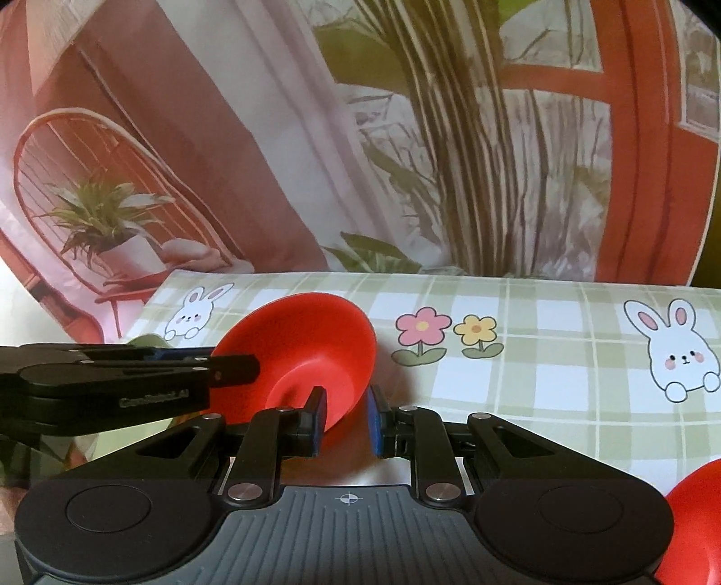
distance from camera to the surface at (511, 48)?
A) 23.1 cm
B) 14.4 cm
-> B
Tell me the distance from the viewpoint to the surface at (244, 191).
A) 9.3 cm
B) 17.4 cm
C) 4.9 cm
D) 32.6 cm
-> D
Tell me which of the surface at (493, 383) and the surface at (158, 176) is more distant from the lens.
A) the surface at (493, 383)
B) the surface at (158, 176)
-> B
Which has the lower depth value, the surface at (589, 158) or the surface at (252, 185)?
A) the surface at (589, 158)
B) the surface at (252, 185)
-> A
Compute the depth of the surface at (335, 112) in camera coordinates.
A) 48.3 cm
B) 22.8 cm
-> B
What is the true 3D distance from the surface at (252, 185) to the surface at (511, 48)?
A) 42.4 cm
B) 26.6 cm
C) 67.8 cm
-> B
